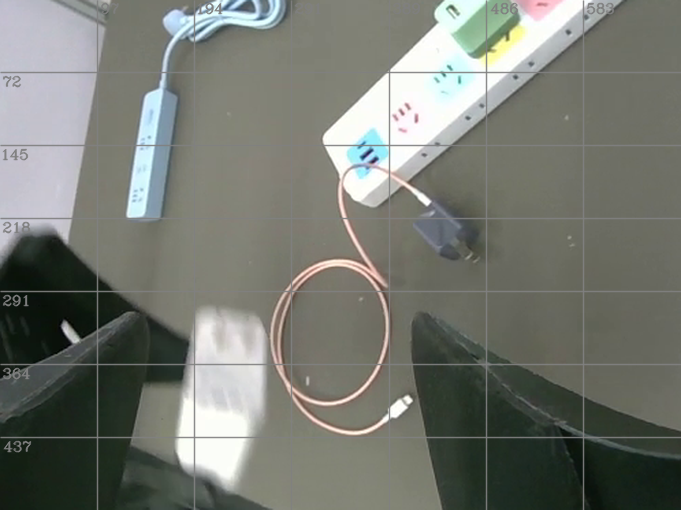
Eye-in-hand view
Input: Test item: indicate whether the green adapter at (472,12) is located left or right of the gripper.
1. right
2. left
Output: 1
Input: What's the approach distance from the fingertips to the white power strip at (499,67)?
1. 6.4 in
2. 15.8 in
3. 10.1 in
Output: 3
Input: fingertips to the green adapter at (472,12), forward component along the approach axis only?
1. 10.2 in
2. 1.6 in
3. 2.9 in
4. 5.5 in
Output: 1
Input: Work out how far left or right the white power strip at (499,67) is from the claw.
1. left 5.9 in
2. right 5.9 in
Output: 2
